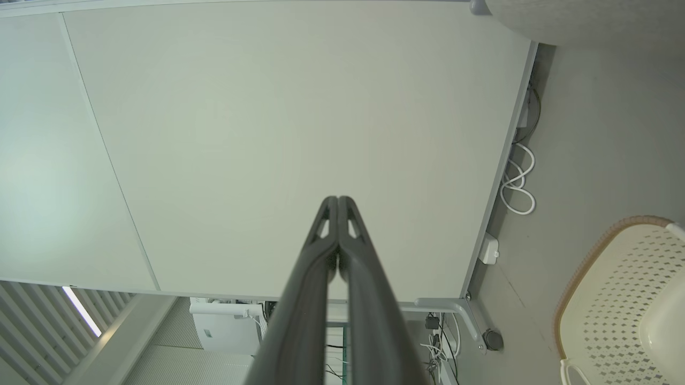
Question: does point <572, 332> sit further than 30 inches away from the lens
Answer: No.

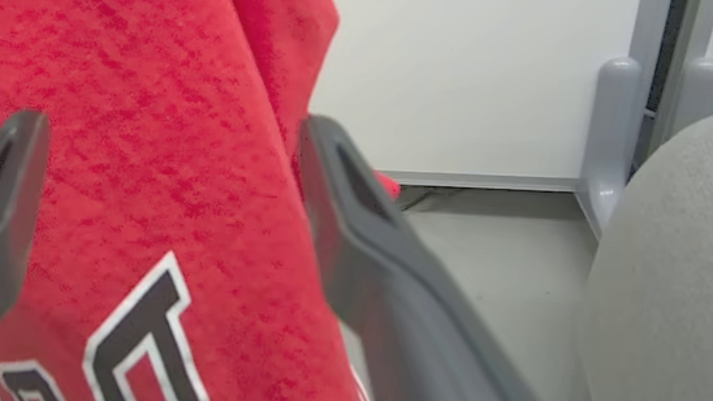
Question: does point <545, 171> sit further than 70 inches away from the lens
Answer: No.

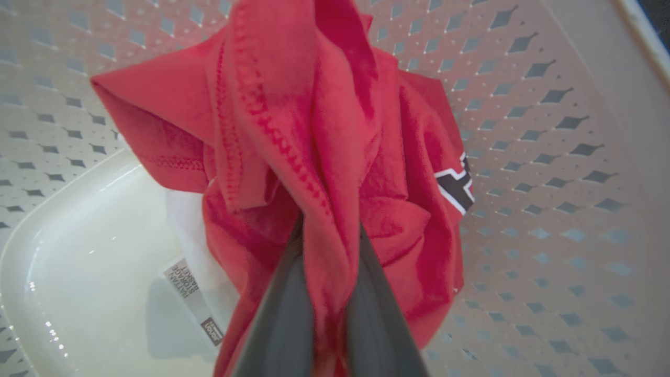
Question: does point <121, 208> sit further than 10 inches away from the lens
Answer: No.

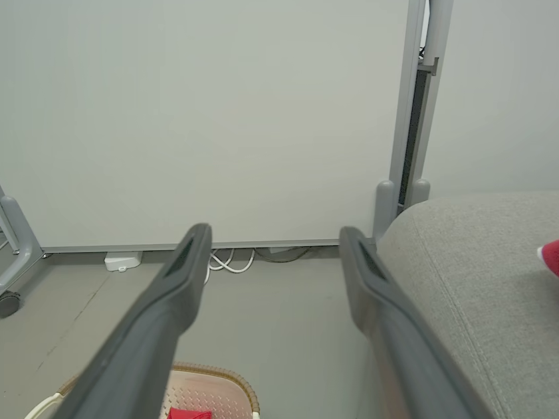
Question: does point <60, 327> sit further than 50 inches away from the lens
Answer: No.

